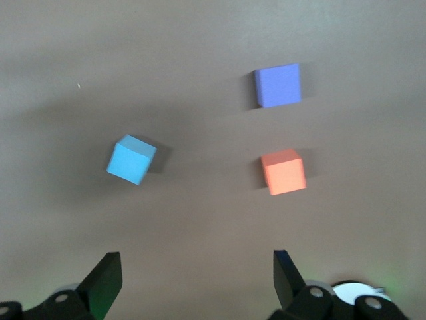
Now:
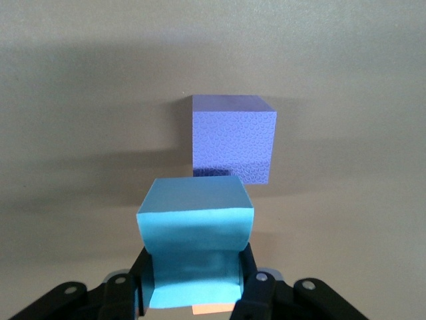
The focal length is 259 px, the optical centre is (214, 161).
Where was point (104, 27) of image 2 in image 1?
[213, 44]
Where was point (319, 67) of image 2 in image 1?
[322, 40]
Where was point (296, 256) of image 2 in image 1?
[335, 162]
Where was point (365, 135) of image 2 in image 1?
[358, 72]
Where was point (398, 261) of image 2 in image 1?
[409, 158]
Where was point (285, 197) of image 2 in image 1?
[319, 120]
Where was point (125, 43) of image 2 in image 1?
[223, 49]
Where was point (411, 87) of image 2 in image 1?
[378, 39]
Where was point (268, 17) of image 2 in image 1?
[290, 21]
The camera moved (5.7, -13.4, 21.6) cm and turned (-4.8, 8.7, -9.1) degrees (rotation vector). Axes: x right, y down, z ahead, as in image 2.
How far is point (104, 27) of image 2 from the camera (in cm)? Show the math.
In image 1: (213, 44)
Lens distortion: small
With the camera's turn undone = (213, 44) rotated by (4.8, -8.7, 9.1) degrees = (194, 14)
Disparity in x = 194 - 104 = 90 px
Pixels from centre = 194 - 214 = -20 px
Depth = (focal length * move right - pixels from centre * move ahead) / disparity = (259 * 5.7 - (-20) * 21.6) / 90 = (1476.3 - (-432)) / 90 = 1908.3 / 90 = 21.2 cm
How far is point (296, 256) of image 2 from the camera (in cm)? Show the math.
In image 1: (335, 162)
Lens distortion: small
With the camera's turn undone = (335, 162) rotated by (4.8, -8.7, 9.1) degrees = (290, 156)
Disparity in y = 156 - 256 = -100 px
Pixels from centre = 156 - 161 = -5 px
Depth = (focal length * move down - pixels from centre * move ahead) / disparity = (259 * (-13.4) - (-5) * 21.6) / (-100) = (-3470.6 - (-108)) / (-100) = -3362.6 / (-100) = 33.6 cm
